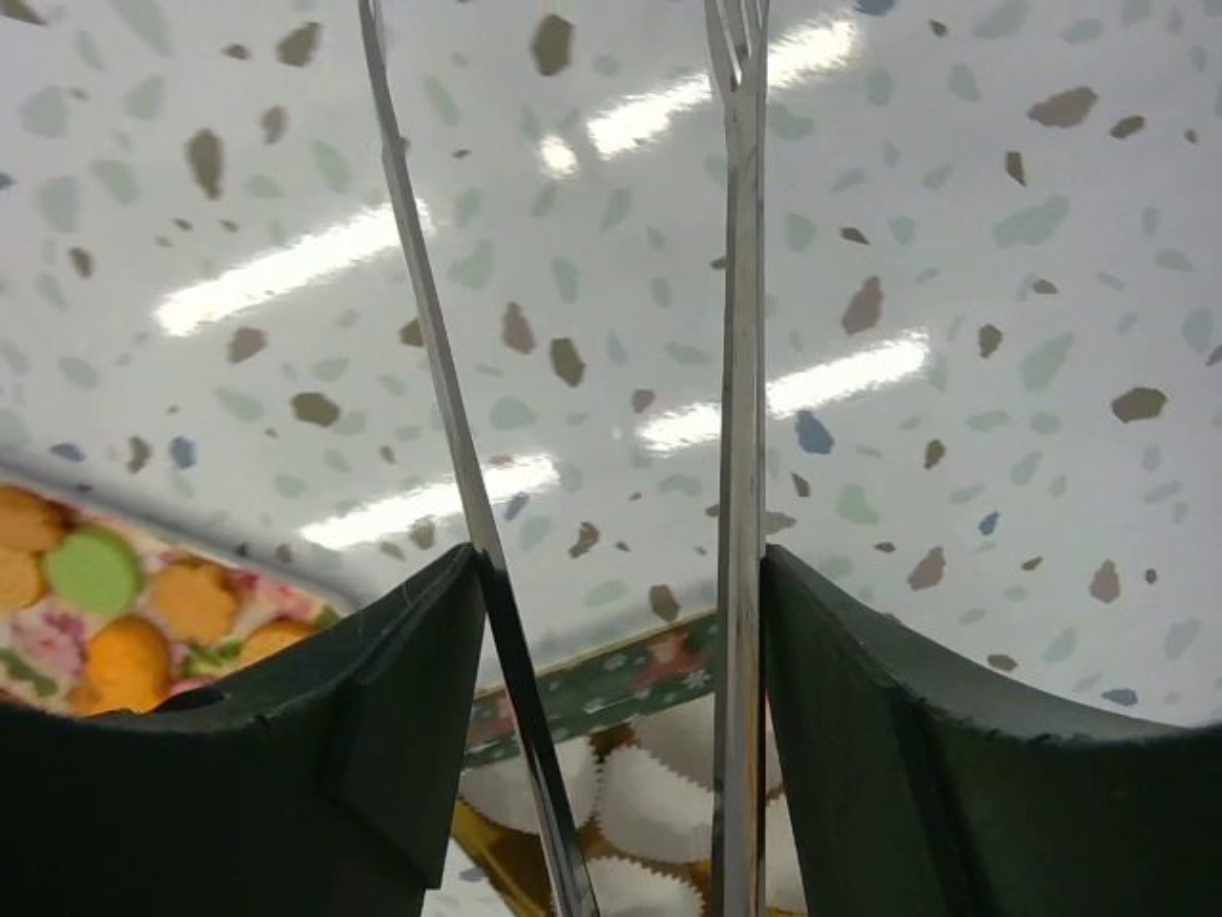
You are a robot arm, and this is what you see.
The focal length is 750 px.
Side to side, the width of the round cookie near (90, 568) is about 1.6 inches.
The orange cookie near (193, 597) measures 1.6 inches across.
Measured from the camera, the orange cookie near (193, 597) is 13.6 inches away.
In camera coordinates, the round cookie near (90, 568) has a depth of 13.8 inches.
